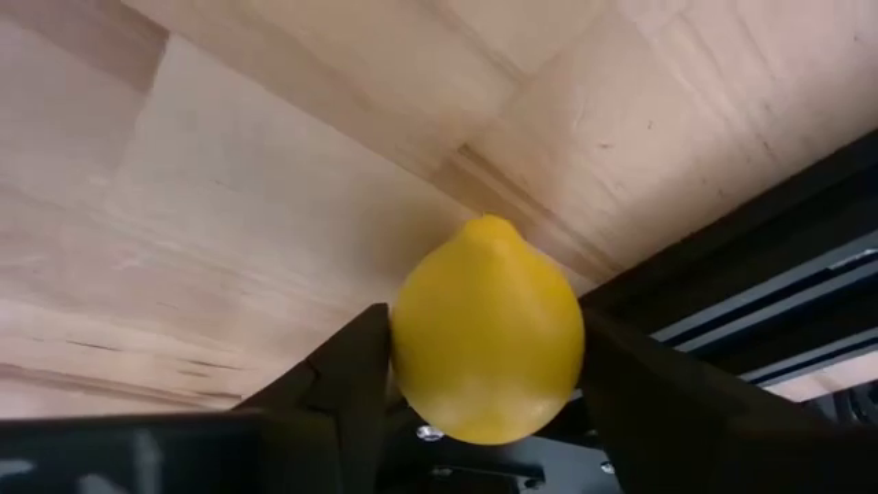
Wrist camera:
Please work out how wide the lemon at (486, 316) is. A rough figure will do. 42 mm
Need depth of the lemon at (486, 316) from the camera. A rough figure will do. 84 mm
